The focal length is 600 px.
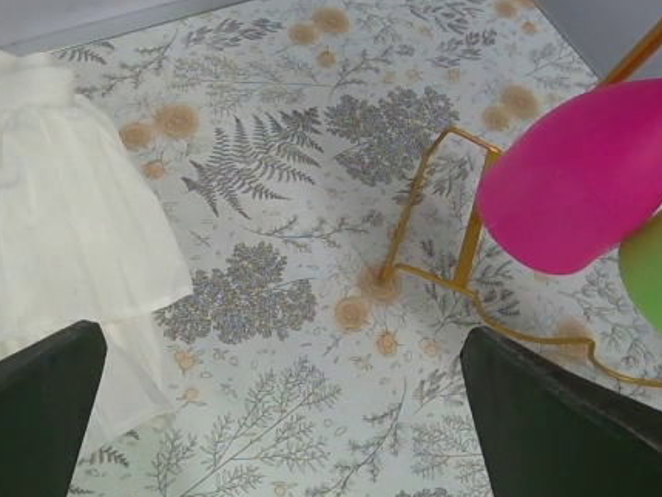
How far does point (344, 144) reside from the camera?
0.582 m

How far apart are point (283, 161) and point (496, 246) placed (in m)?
0.214

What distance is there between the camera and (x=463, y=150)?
0.614 metres

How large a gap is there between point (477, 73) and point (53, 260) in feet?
1.573

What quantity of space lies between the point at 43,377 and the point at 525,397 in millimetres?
91

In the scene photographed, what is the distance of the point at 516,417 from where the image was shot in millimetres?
117

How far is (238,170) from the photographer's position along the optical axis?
54.2 centimetres

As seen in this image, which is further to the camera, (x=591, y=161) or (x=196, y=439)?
(x=196, y=439)

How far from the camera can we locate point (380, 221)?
553 millimetres

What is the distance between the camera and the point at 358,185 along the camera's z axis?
56.5cm

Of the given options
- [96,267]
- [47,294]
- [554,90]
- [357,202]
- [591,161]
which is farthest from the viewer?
[554,90]

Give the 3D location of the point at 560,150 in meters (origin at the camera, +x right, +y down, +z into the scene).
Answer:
(0.115, -0.049, 0.310)

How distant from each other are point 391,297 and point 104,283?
237 mm

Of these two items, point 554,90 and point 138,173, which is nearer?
point 138,173

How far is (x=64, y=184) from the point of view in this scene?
442mm

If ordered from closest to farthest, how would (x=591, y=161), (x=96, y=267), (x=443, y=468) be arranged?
(x=591, y=161), (x=96, y=267), (x=443, y=468)

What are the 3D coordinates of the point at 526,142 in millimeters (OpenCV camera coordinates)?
(105, -57, 331)

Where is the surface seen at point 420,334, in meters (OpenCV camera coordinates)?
(0.075, 0.073, 0.513)

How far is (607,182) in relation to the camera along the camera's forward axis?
0.301 m

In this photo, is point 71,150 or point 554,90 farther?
point 554,90

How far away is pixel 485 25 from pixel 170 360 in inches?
20.47

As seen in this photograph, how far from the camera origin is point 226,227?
514 millimetres
